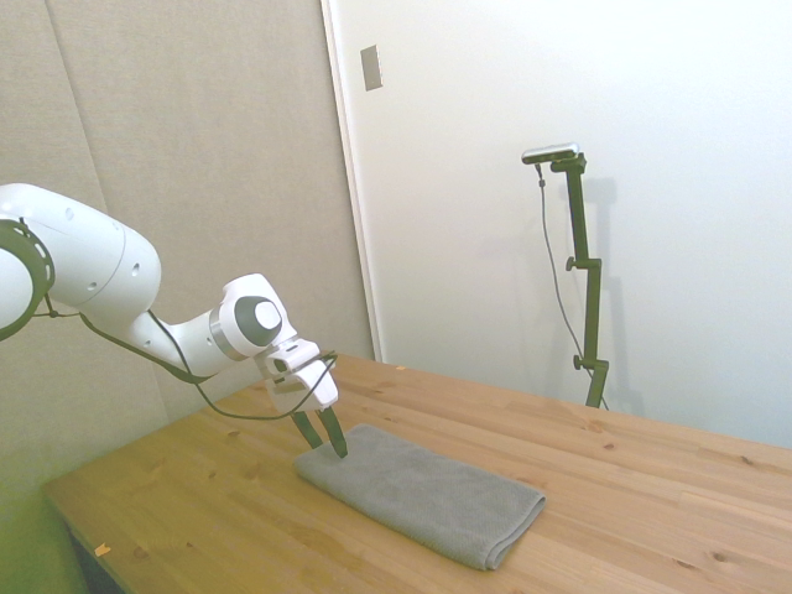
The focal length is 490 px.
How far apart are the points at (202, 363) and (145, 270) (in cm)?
23.1
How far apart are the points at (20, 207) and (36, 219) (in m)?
0.017
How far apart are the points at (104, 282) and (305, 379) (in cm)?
34.0
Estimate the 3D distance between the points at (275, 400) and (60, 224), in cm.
53.1
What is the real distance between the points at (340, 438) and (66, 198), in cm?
54.0
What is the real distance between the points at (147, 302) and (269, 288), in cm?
27.5
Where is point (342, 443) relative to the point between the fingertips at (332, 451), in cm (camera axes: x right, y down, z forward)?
2.2, -2.5, -3.9
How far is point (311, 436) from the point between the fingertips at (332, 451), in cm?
5.3
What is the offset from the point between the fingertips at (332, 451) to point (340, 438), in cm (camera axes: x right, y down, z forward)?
2.0, -3.4, -4.0
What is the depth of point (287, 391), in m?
0.871
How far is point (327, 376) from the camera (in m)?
0.803
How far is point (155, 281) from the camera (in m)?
0.579
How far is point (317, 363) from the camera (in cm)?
80.7
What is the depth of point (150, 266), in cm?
57.1
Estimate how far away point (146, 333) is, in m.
0.685
